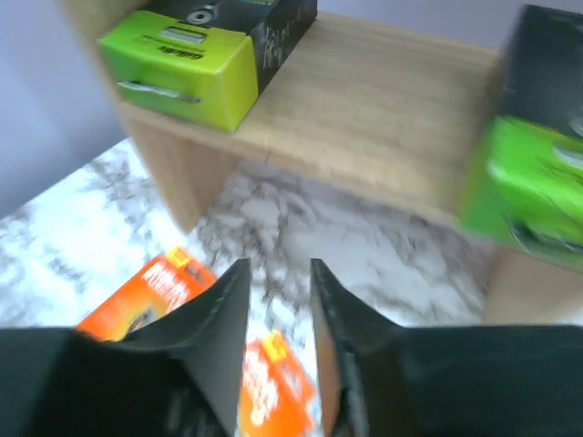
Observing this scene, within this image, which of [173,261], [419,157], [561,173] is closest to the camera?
[561,173]

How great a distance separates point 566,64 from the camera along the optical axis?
22.3 centimetres

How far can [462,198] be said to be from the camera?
229 millimetres

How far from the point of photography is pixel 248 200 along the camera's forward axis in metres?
0.501

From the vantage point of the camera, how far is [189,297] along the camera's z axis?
0.401 metres

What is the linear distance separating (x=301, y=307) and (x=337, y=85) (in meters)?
0.247

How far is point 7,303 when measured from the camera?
1.397ft

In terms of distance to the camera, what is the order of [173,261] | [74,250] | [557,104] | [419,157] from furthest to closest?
[74,250], [173,261], [419,157], [557,104]

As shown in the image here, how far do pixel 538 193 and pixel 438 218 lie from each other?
66 millimetres

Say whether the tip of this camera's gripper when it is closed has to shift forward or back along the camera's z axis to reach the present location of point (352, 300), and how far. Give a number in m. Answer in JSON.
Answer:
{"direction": "back", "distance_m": 0.052}

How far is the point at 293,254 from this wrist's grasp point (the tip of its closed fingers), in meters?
0.307

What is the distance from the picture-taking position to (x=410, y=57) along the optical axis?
12.45 inches

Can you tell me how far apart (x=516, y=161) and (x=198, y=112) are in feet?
0.672

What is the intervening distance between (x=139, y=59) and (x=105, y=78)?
0.162 feet

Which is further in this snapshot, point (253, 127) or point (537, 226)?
point (253, 127)

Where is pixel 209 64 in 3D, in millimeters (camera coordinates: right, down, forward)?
(-55, -101, 229)

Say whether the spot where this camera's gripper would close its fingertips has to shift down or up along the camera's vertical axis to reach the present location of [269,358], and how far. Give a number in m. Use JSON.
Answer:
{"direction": "down", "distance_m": 0.122}

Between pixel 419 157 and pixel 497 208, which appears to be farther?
pixel 419 157

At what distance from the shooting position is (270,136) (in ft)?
0.875

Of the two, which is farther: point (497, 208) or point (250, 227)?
point (250, 227)

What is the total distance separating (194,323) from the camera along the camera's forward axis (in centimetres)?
8.3

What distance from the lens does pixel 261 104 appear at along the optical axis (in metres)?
0.286

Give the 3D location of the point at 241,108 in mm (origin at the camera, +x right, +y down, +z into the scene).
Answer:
(-39, -83, 265)

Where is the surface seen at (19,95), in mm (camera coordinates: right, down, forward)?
(-353, -161, 455)

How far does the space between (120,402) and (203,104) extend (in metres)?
0.231

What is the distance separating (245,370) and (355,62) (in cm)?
31.2

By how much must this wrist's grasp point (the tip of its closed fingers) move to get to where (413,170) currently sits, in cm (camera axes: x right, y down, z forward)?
(8.8, -5.4, 9.8)
